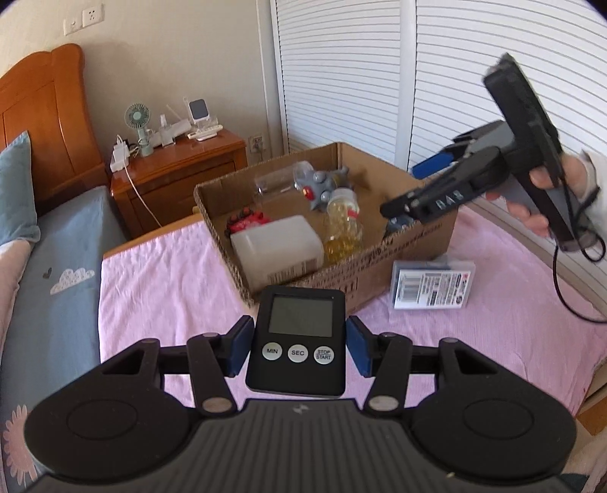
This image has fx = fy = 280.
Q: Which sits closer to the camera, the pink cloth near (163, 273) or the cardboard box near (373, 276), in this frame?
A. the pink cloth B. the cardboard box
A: B
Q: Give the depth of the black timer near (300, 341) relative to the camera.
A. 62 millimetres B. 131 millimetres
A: B
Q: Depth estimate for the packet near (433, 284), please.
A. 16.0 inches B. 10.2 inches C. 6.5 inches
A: B
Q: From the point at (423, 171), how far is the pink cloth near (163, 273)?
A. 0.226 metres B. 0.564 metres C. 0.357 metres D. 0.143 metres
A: C
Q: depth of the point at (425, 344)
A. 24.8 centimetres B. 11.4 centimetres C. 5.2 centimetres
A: A
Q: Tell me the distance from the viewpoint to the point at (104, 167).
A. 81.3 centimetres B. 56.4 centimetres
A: A
